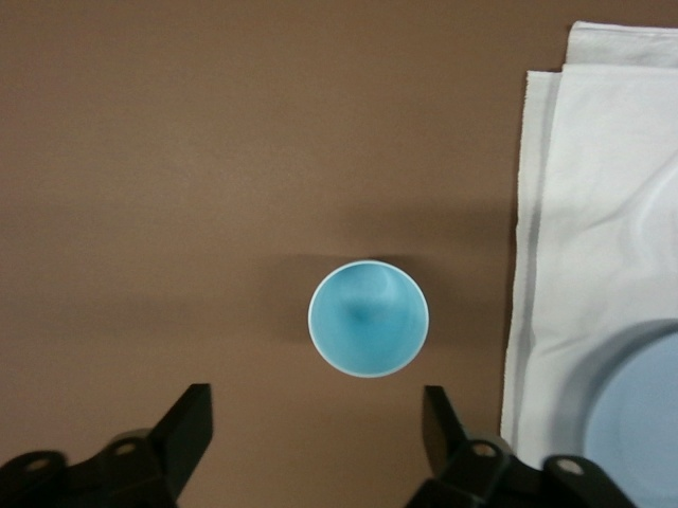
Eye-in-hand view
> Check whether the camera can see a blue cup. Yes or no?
yes
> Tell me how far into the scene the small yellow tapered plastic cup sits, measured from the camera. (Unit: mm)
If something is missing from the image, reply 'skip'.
skip
